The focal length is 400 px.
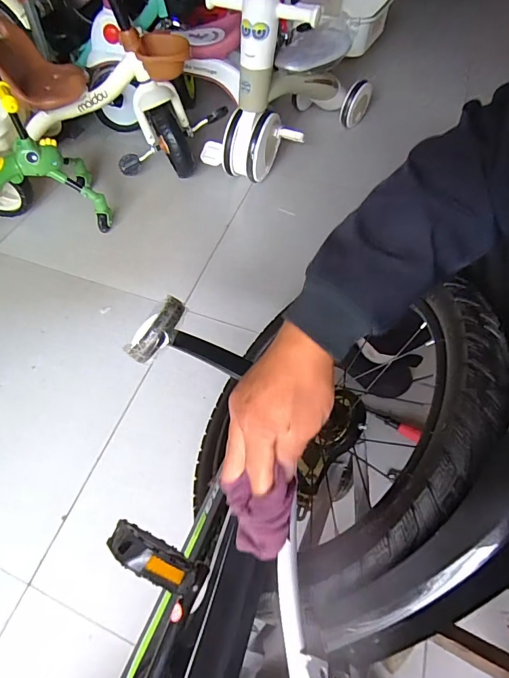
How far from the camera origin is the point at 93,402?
829 mm

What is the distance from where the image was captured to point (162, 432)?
2.648 ft

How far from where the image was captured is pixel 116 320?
0.904 meters

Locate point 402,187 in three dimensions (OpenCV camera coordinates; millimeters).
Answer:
(120, -127, 335)

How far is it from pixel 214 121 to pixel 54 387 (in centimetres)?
86.8

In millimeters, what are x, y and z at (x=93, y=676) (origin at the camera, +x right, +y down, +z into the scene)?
(-242, 492, 613)

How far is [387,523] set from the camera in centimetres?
33.6

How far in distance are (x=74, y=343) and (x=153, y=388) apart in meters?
0.226

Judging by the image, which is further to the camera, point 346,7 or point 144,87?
point 346,7

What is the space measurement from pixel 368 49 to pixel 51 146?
1.264 meters

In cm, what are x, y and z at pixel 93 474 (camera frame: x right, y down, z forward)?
(-30.8, 25.4, 75.4)

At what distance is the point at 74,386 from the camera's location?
2.777 feet

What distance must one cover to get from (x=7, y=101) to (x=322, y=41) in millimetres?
881

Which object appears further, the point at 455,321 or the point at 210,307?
the point at 210,307

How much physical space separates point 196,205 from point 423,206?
0.973 metres

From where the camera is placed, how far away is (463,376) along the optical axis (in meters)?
0.355

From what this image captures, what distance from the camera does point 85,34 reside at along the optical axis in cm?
123.3

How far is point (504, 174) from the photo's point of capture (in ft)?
0.994

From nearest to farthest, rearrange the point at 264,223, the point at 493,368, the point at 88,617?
the point at 493,368, the point at 88,617, the point at 264,223

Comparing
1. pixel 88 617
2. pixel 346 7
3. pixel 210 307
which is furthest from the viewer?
pixel 346 7

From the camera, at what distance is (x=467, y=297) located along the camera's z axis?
0.412 metres

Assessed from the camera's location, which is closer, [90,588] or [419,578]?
[419,578]

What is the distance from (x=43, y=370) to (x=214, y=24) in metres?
1.173
